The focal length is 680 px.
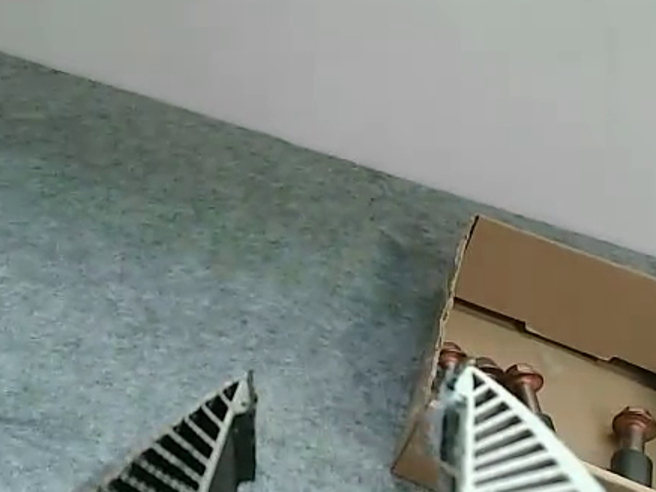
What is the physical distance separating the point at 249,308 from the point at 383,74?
20.5 cm

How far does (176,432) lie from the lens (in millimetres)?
108

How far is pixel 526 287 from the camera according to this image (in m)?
0.389

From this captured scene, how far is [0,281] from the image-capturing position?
331 mm

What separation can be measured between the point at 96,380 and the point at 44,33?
0.314m

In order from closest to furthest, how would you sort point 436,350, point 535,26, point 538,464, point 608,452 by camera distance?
point 538,464
point 436,350
point 608,452
point 535,26

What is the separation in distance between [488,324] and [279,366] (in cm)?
13.3

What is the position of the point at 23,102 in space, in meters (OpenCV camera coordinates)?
(-0.208, -0.098, 0.462)

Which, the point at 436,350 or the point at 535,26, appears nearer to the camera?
the point at 436,350

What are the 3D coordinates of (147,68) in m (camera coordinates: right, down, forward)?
(-0.132, -0.130, 0.501)

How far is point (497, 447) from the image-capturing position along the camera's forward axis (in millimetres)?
102

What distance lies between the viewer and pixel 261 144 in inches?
19.55

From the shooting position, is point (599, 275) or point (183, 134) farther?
point (183, 134)

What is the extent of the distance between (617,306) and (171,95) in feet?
1.105

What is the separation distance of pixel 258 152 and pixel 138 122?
0.087 metres

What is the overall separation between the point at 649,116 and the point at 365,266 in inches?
8.40

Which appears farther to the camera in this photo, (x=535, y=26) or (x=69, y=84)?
(x=69, y=84)

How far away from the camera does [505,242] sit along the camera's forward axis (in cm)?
38.5

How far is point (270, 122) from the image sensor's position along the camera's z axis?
1.663 ft

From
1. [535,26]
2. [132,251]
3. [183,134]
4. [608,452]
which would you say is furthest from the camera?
[183,134]

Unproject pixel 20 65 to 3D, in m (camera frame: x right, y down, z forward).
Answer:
(-0.227, -0.133, 0.500)

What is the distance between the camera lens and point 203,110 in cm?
51.1

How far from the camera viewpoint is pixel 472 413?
0.112 meters
